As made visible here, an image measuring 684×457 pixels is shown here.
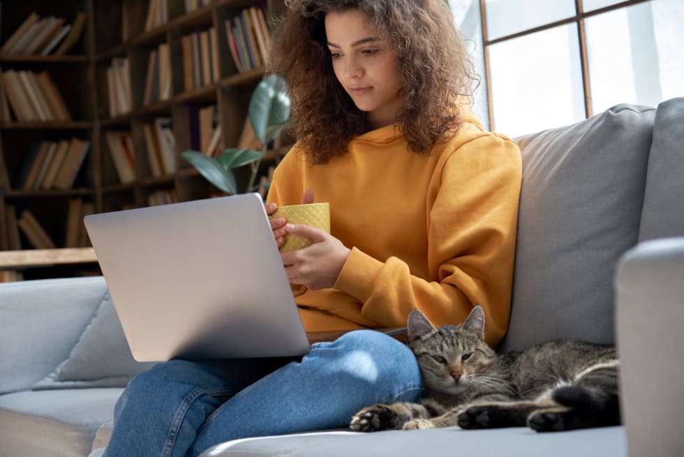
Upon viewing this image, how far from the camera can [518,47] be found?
2863mm

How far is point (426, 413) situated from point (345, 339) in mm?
211

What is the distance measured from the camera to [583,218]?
1470 millimetres

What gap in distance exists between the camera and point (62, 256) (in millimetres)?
3389

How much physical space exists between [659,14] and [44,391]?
2.18 metres

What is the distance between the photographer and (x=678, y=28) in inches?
92.2

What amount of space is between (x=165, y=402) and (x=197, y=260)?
230 mm

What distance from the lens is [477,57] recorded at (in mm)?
2994

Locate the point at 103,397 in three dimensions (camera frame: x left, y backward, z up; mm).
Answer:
(621, -1991, -439)

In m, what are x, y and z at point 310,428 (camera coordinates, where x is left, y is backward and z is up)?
(0.05, -1.22, -0.32)

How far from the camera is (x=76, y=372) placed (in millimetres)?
2203

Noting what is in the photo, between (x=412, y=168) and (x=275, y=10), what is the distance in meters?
2.16

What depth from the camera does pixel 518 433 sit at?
37.0 inches

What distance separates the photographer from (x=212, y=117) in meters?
4.15

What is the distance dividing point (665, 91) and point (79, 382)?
197cm

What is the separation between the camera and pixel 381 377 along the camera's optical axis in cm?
128

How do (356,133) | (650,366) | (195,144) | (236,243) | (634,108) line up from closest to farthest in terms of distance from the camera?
(650,366), (236,243), (634,108), (356,133), (195,144)

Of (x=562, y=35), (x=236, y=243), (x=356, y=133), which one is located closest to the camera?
(x=236, y=243)

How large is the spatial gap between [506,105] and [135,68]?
261cm

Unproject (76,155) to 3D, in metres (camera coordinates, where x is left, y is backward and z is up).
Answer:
(1.68, -4.84, 0.46)

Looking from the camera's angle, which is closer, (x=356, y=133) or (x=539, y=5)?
(x=356, y=133)

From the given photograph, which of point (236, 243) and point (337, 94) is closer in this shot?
point (236, 243)

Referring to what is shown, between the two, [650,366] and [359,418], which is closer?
[650,366]
